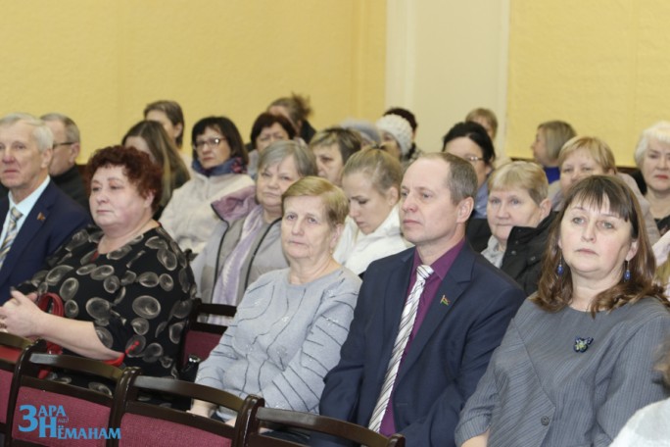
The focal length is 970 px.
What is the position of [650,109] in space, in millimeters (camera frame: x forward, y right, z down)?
(6852, 2227, -804)

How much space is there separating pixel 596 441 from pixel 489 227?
7.29ft

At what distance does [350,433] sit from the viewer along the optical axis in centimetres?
240

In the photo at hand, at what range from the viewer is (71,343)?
3594mm

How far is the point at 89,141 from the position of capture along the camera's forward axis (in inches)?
290

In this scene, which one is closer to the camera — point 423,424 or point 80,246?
point 423,424

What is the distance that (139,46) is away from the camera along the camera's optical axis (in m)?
7.63

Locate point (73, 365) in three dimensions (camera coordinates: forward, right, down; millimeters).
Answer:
(2988, -803, 435)

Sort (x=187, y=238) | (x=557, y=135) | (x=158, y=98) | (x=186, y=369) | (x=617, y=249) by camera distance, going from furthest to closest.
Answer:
1. (x=158, y=98)
2. (x=557, y=135)
3. (x=187, y=238)
4. (x=186, y=369)
5. (x=617, y=249)

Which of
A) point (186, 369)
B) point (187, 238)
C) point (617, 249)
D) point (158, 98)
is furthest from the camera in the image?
point (158, 98)

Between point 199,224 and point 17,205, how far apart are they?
1.12 meters

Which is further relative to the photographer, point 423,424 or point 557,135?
point 557,135

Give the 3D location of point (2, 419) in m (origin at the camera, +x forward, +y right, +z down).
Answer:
(3.23, -1.10, 0.65)

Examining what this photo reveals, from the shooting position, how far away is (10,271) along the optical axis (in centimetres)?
445

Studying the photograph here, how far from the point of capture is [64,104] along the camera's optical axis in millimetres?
7219

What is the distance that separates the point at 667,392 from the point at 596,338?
0.23 metres

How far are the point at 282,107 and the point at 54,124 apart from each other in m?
2.03

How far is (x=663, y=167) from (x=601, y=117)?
2.34m

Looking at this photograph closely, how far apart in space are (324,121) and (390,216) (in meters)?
4.76

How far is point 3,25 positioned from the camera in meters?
6.85

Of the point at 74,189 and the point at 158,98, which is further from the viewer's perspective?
the point at 158,98

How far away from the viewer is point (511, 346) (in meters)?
2.74

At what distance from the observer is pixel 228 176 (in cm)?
571
